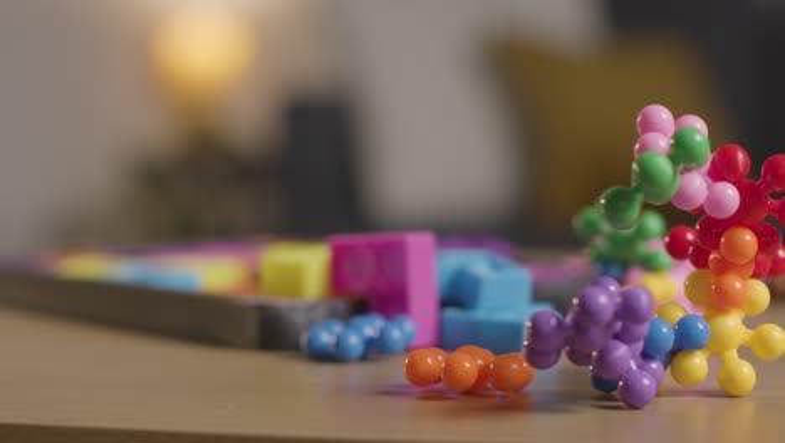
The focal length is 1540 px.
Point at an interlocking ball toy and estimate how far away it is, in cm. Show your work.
Pixel: (648, 185)
Edges: (601, 272), (688, 114)
Apparent span = sqrt((688 - 601)^2 + (272 - 114)^2) = 180 px
Real span ≈ 5.6 cm
Depth = focal length * real span / apparent span = 1540 * 5.6 / 180 = 47.9 cm
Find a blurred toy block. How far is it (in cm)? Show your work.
Pixel: (187, 274)
Edges: (113, 272), (252, 277)
Apparent span = sqrt((252 - 113)^2 + (277 - 272)^2) = 139 px
Real span ≈ 7.0 cm
Depth = focal length * real span / apparent span = 1540 * 7.0 / 139 = 77.6 cm
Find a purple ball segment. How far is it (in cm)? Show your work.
Pixel: (601, 339)
Edges: (535, 312), (663, 368)
Apparent span = sqrt((663 - 535)^2 + (368 - 312)^2) = 140 px
Real span ≈ 4.3 cm
Depth = focal length * real span / apparent span = 1540 * 4.3 / 140 = 47.3 cm
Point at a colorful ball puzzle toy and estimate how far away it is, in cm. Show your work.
Pixel: (468, 370)
Edges: (403, 366), (532, 373)
Apparent span = sqrt((532 - 403)^2 + (373 - 366)^2) = 129 px
Real span ≈ 4.3 cm
Depth = focal length * real span / apparent span = 1540 * 4.3 / 129 = 51.3 cm
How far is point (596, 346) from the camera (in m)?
0.480
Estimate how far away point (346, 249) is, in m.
0.625
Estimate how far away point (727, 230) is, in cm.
50.0
